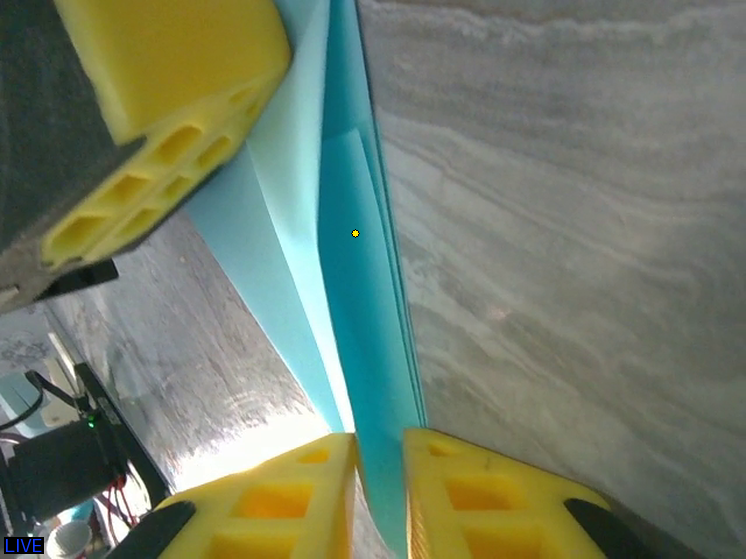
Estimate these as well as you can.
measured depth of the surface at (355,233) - 4 inches.
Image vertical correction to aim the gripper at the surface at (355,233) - Up.
